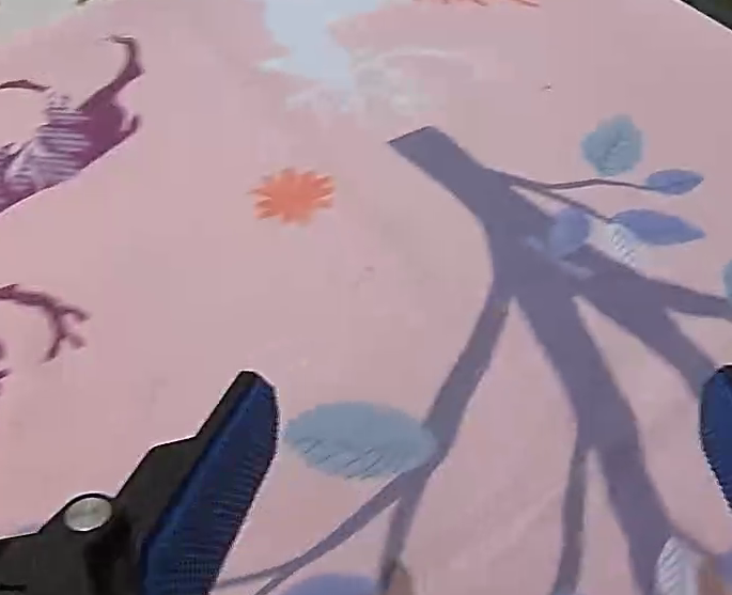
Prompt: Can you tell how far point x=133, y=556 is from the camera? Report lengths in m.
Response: Approximately 0.076 metres.

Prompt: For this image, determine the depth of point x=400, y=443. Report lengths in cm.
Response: Point x=400, y=443 sits about 20.4 centimetres away.

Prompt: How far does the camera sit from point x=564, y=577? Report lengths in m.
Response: About 0.174 metres.

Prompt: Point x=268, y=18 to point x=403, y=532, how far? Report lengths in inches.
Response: About 12.2 inches apart.

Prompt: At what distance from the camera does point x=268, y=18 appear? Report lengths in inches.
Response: It's about 14.7 inches away.

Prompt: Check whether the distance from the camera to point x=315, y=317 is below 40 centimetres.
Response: yes

